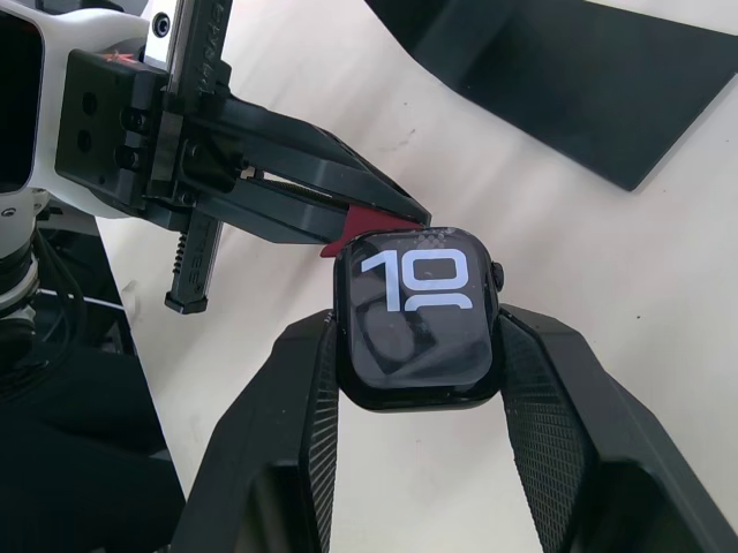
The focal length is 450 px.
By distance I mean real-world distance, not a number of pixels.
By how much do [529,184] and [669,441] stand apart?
0.475ft

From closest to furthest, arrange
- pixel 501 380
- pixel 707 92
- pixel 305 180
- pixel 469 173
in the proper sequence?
pixel 501 380, pixel 305 180, pixel 707 92, pixel 469 173

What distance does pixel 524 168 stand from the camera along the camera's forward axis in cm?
19.3

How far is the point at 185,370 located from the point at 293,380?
26.6cm

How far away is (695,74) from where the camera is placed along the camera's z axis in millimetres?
159

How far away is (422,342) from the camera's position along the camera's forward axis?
0.294 ft

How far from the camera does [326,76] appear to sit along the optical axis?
303 mm

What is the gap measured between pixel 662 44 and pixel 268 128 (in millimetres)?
154

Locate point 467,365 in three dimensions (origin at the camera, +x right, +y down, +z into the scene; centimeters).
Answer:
(1.9, 1.8, 8.7)

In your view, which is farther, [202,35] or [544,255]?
[544,255]

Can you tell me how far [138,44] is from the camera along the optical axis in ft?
0.457

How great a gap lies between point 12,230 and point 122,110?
156 mm

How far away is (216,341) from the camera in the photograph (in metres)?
0.293

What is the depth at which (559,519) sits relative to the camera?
0.066 m

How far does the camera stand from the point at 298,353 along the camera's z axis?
3.03 inches

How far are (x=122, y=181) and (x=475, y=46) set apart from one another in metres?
0.175

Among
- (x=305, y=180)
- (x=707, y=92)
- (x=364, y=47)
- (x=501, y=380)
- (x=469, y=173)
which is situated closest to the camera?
(x=501, y=380)

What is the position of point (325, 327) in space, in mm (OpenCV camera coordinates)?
(-8, 10, 87)

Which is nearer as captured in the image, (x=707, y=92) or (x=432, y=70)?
(x=707, y=92)

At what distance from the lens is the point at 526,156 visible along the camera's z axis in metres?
0.193

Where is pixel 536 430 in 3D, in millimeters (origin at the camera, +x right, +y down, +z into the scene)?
(28, 26, 74)

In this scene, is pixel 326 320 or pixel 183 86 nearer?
pixel 326 320

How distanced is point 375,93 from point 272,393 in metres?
0.235
